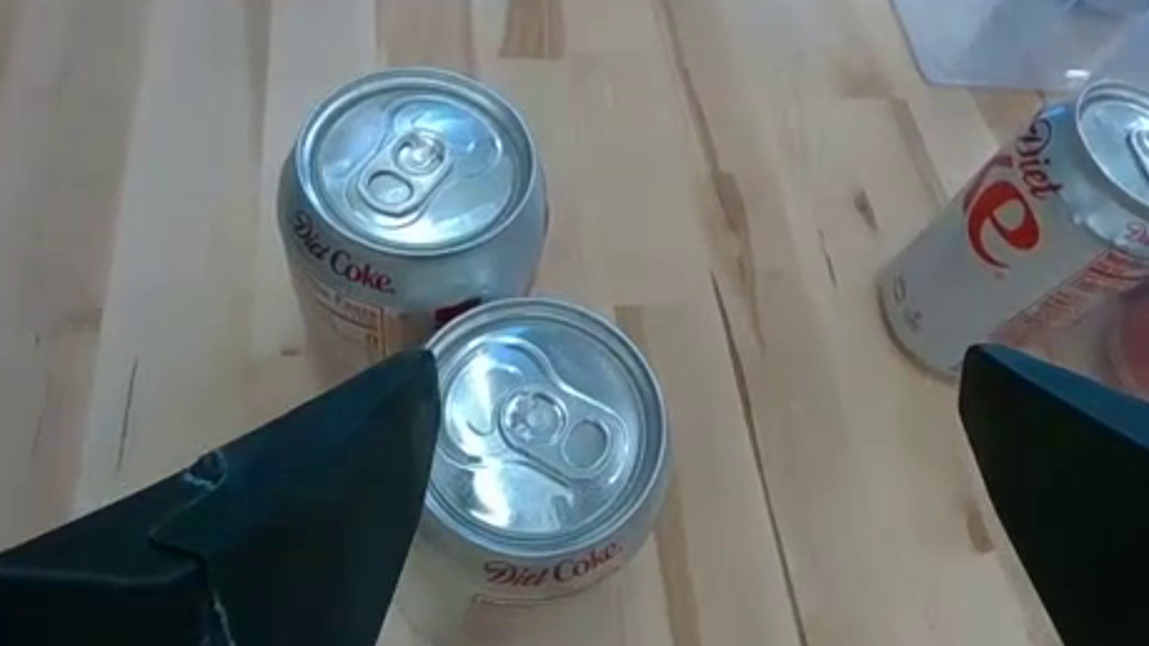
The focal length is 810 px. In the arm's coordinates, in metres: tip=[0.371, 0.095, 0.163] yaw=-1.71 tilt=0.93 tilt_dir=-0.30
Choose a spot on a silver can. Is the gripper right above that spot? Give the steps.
Silver can: pixel (551, 466)
Spot straight below the gripper: (632, 511)
Error right in the picture: about -0.017 m
Error up in the picture: about 0.008 m
Picture right, in the arm's axes = (cos(yaw), sin(yaw)) = (cos(-1.71), sin(-1.71)) = (-0.139, -0.990)
Picture up, in the arm's axes = (-sin(yaw), cos(yaw)) = (0.990, -0.139)
Move = error right * picture right + error up * picture up = -0.017 * (-0.139, -0.990) + 0.008 * (0.990, -0.139) = (0.010, 0.016) m
New position = tip + move = (0.371, 0.095) + (0.010, 0.016) = (0.381, 0.111) m
Distance to move = sqrt(0.010^2 + 0.016^2) = 0.019 m
Lined up (within 0.02 m)? 0.019 < 0.02, so yes
